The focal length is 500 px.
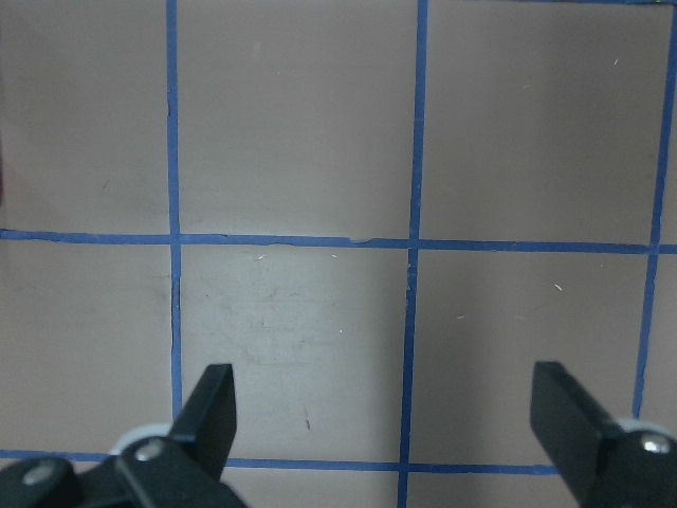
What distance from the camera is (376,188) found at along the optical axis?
0.49m

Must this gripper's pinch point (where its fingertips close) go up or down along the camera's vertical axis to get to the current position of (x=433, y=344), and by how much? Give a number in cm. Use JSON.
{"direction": "down", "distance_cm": 5.5}

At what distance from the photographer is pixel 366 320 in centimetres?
50.3

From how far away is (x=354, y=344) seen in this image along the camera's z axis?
506mm

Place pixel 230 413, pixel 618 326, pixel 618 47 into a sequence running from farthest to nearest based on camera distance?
pixel 618 326
pixel 618 47
pixel 230 413

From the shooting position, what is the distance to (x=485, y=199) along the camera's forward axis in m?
0.49

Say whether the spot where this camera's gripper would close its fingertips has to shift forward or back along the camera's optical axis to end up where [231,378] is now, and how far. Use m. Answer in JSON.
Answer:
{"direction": "back", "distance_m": 0.019}

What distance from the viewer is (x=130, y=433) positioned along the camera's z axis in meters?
0.52

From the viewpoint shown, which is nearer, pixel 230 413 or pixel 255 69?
pixel 230 413

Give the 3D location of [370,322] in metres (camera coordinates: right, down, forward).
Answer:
(0.024, 0.071, 0.503)

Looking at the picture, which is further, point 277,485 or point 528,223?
point 277,485

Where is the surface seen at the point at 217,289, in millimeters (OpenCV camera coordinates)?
(-131, 38, 501)

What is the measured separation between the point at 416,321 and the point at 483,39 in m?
0.28

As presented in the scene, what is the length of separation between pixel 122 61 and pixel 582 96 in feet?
1.46

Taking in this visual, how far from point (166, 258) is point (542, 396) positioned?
43.2 centimetres

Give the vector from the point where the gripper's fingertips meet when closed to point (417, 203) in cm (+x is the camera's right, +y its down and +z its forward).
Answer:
(5.8, -8.7, 32.9)

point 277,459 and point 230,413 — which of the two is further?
point 277,459

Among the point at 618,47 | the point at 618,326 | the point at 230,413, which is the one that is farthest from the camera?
the point at 618,326

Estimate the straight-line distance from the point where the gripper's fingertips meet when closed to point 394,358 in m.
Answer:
0.36

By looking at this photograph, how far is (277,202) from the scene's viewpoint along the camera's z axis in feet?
1.61

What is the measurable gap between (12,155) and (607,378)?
25.22 inches

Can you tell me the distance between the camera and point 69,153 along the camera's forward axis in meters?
0.49

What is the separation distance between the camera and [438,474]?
1.713 ft

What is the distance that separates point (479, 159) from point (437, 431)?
28.2 centimetres

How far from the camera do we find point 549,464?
520mm

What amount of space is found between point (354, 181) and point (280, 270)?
115 mm

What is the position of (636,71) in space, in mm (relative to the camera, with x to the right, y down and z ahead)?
(276, -173, 471)
